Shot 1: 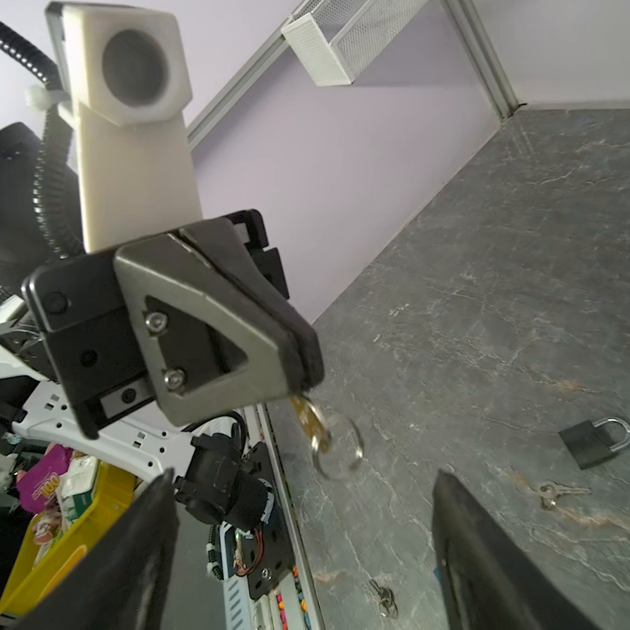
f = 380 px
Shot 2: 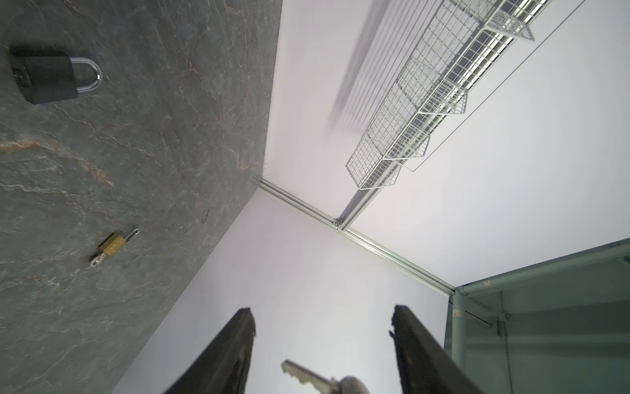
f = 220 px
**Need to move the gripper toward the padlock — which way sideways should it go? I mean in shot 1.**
right

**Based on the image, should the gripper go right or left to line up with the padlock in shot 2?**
left

